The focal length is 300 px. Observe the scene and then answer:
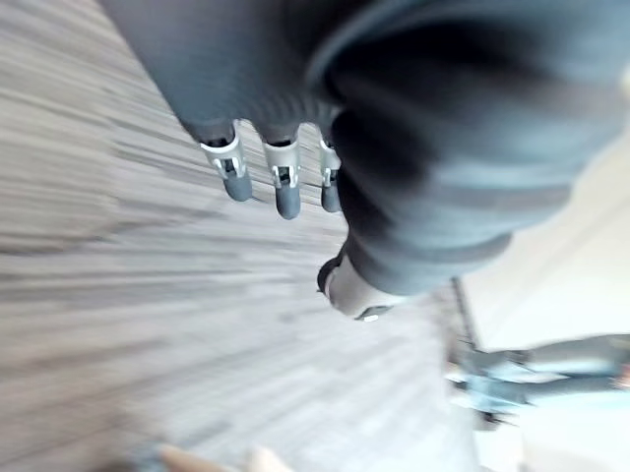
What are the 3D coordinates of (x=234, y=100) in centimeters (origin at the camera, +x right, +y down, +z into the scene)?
(-2.4, -4.0, 8.2)

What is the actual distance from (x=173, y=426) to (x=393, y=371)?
868mm

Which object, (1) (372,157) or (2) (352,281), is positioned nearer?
(1) (372,157)

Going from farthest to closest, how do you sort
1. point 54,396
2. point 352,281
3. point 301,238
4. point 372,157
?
point 301,238
point 54,396
point 352,281
point 372,157

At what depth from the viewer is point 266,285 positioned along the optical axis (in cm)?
82.2

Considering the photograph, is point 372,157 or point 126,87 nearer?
point 372,157

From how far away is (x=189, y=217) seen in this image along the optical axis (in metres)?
0.712

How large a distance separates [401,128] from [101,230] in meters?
0.672

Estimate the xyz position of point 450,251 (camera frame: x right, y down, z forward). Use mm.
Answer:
(35, 2, 81)

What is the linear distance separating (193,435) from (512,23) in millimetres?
729

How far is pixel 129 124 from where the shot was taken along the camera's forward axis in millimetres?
669

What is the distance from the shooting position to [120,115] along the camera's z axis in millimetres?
658

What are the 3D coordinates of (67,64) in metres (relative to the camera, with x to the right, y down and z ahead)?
(-0.526, -0.373, 0.604)

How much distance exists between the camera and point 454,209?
6.2 cm

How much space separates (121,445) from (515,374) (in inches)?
65.73

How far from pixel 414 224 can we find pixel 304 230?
3.110 ft

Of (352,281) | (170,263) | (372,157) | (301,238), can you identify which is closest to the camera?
(372,157)

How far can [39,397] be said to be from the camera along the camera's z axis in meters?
0.435

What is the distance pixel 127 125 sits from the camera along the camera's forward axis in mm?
664

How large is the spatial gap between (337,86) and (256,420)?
780mm

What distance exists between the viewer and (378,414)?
3.442ft

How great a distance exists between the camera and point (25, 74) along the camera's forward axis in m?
0.541

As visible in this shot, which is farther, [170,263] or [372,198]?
[170,263]
